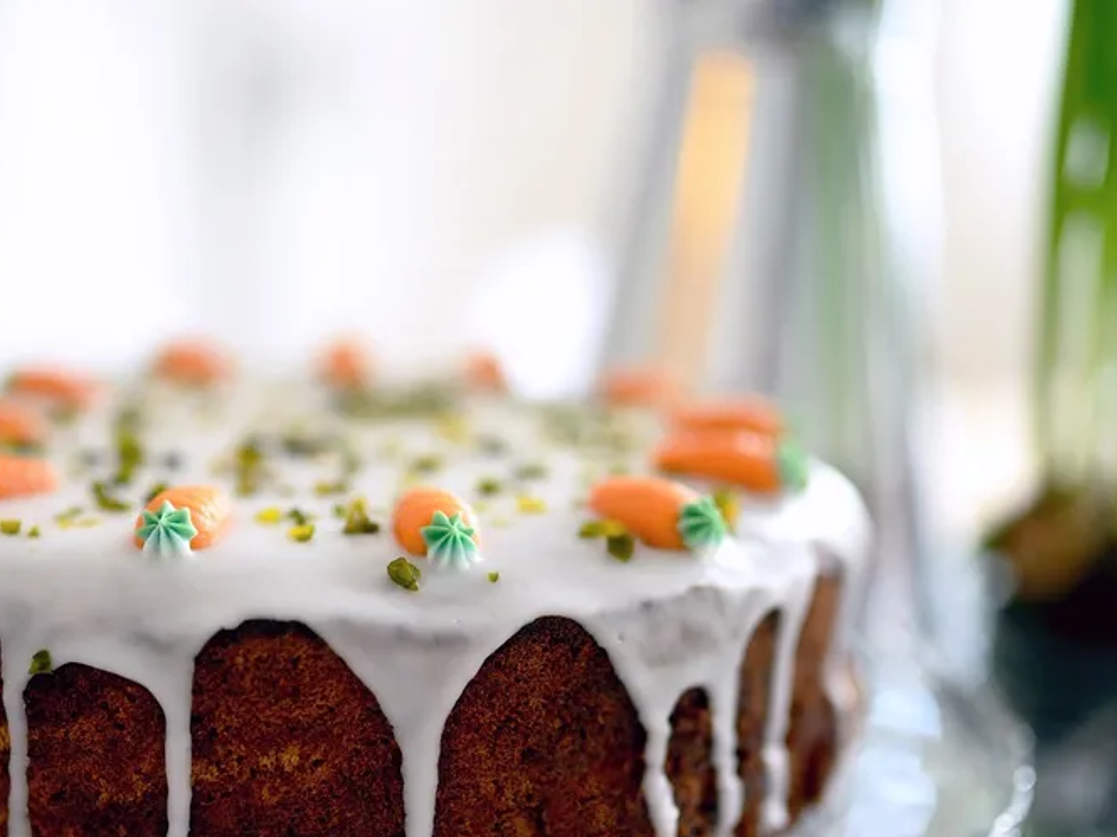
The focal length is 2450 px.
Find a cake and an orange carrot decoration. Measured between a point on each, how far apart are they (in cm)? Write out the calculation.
Cake: at (310, 649), depth ≈ 49.8 cm
Orange carrot decoration: at (734, 457), depth ≈ 57.4 cm
Gap in the image plane ≈ 10.8 cm
Depth gap = 57.4 − 49.8 = 7.6 cm
Total distance = √(gap in the image plane² + depth gap²) = √(10.8² + 7.6²) = 13.2 cm
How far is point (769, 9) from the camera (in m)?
0.68
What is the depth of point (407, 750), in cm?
50.4
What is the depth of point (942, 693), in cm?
63.4
